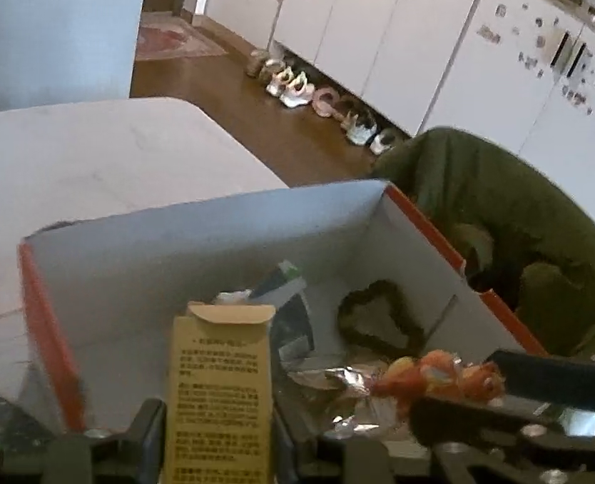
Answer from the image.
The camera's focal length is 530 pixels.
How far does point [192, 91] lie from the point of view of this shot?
roughly 2.34 meters
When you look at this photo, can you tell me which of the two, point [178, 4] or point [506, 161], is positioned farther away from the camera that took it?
point [178, 4]
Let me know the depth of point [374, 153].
roughly 2.35 meters
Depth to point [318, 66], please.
roughly 2.46 meters
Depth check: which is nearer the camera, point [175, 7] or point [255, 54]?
point [255, 54]
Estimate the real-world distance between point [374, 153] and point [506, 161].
roughly 1.61 meters
